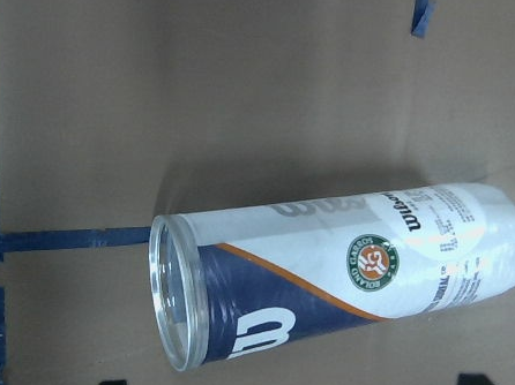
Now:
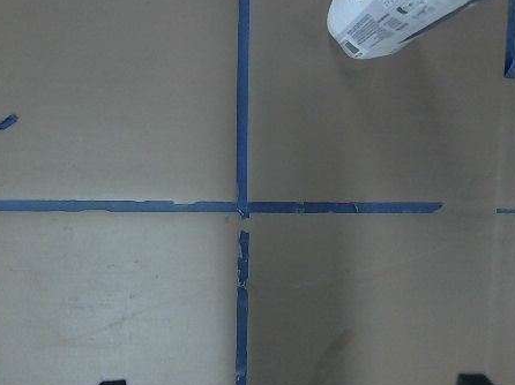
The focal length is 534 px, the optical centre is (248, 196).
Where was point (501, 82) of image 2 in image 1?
[407, 44]
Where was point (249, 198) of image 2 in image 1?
[2, 228]
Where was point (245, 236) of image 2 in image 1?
out of view
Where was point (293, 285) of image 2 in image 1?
[89, 363]
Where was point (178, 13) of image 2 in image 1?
out of view
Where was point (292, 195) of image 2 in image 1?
[84, 218]
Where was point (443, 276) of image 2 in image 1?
hidden
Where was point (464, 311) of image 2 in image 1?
[336, 363]
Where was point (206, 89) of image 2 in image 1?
out of view
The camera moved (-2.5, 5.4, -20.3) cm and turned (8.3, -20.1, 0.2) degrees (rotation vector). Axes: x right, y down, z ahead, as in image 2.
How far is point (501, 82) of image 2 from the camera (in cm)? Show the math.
In image 1: (407, 44)
Lens distortion: small
Corrected for the turn = (407, 44) rotated by (-8.3, 20.1, -0.2) degrees = (635, 104)
Shift in x = 635 - 501 = 134 px
Pixels from centre = 635 - 248 = 387 px
Depth = (focal length × move right - pixels from centre × move ahead) / shift = (534 × (-2.5) - 387 × (-20.3)) / 134 = (-1335 - (-7856.1)) / 134 = 6521.1 / 134 = 48.7 cm
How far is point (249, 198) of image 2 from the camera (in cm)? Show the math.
In image 1: (2, 228)
Lens distortion: small
Corrected for the turn = (2, 228) rotated by (-8.3, 20.1, -0.2) degrees = (203, 302)
Shift in y = 302 - 198 = 104 px
Pixels from centre = 302 - 196 = 106 px
Depth = (focal length × move down - pixels from centre × move ahead) / shift = (534 × 5.4 - 106 × (-20.3)) / 104 = (2883.6 - (-2151.8)) / 104 = 5035.4 / 104 = 48.4 cm
